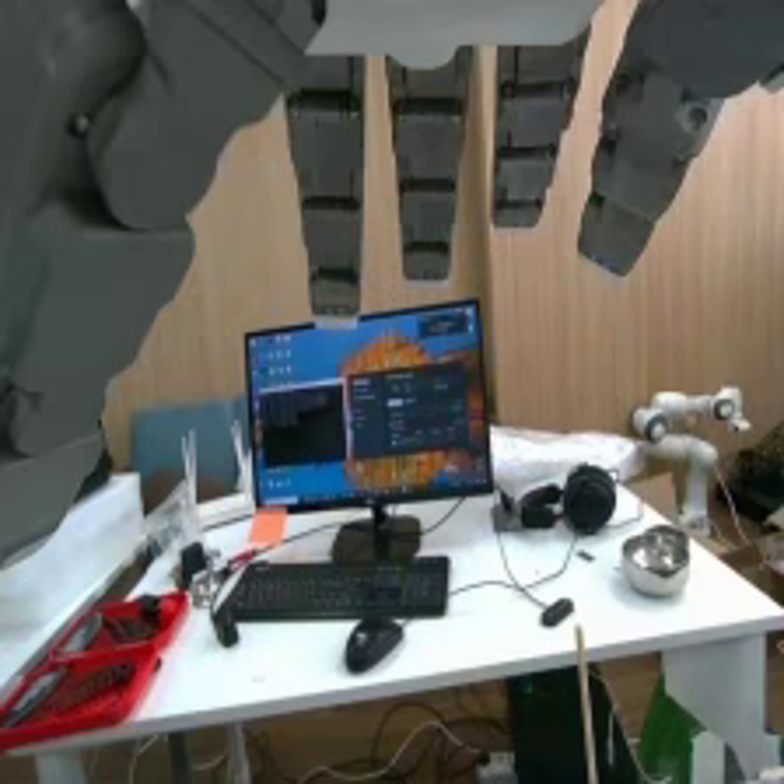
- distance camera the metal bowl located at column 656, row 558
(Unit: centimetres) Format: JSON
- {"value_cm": 82.3}
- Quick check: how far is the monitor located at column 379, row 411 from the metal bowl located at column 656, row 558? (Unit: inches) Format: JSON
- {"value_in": 22.9}
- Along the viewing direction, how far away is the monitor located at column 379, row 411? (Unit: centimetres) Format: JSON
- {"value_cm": 108.1}
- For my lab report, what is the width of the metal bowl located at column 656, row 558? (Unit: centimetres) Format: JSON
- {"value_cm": 10.5}
